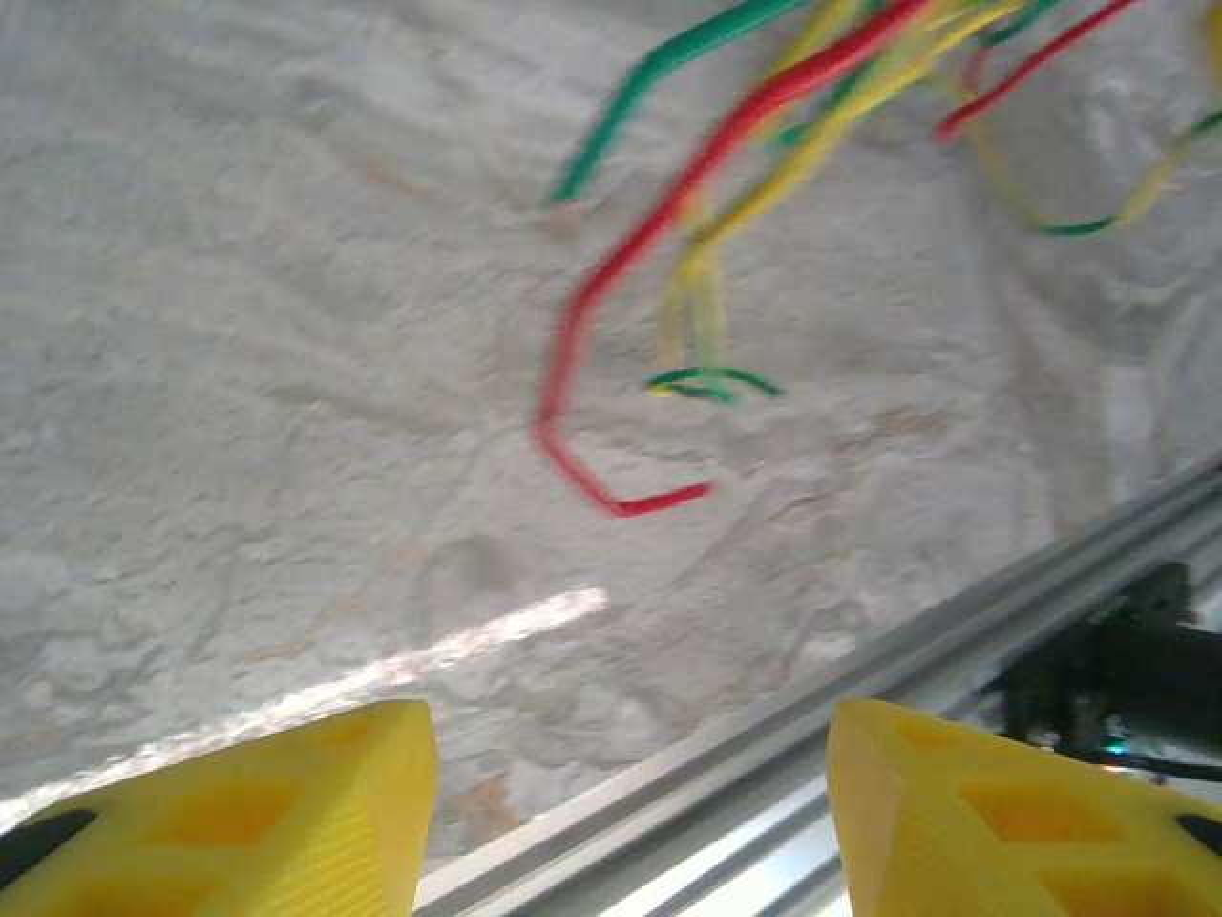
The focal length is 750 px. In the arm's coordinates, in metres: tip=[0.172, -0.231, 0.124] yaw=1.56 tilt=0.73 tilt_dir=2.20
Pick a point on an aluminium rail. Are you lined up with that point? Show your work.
Aluminium rail: at (711, 830)
Spot straight below the gripper: (368, 589)
Error right in the picture ≈ 0.115 m
Error up in the picture ≈ -0.098 m
Picture right, in the arm's axes = (cos(yaw), sin(yaw)) = (cos(1.56), sin(1.56)) = (0.011, 1.000)
Picture up, in the arm's axes = (-sin(yaw), cos(yaw)) = (-1.000, 0.011)
Move = error right · picture right + error up · picture up = 0.115 · (0.011, 1.000) + (-0.098) · (-1.000, 0.011) = (0.099, 0.114) m
Goal = tip + move = (0.172, -0.231) + (0.099, 0.114) = (0.271, -0.117) m
Length of the move = √(0.099² + 0.114²) = 0.151 m
Lined up (within 0.02 m)? 0.151 ≥ 0.02, so no
